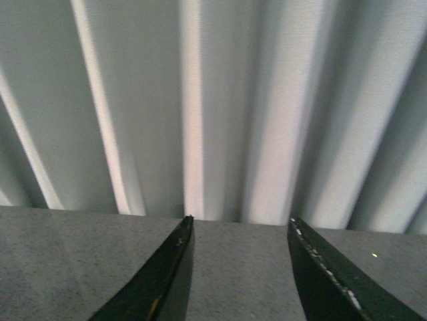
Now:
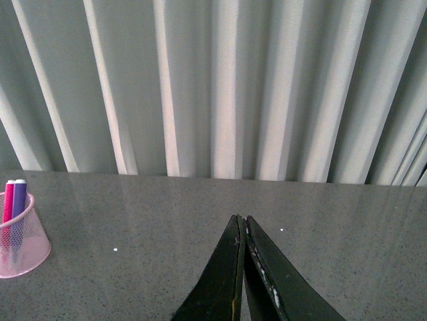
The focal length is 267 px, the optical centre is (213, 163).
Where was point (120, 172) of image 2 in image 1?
[121, 212]
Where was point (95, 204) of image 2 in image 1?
[87, 274]
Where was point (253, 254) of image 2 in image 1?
on the gripper
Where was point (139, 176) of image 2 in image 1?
[148, 220]
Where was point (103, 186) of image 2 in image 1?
[98, 240]
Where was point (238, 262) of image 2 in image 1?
on the gripper
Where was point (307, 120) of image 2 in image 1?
[390, 152]
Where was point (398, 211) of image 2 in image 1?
out of view
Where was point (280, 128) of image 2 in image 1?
[356, 167]
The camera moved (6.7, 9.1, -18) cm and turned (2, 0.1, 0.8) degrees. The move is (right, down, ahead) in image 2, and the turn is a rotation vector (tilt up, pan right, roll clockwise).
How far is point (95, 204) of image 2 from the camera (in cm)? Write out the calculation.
Same point in image 1: (87, 274)
Lens distortion: small
With the camera's turn undone = (87, 274) rotated by (-2, -0.1, -0.8) degrees = (86, 287)
Shift in y = 287 - 204 = 83 px
Pixels from centre = 287 - 163 = 124 px
Depth = (focal length * move down - pixels from centre * move ahead) / shift = (267 * 9.1 - 124 * (-18)) / 83 = (2429.7 - (-2232)) / 83 = 4661.7 / 83 = 56.2 cm
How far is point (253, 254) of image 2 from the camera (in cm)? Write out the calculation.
Same point in image 1: it moves with the camera, so can't triangulate
Estimated depth ≈ 7.6 cm
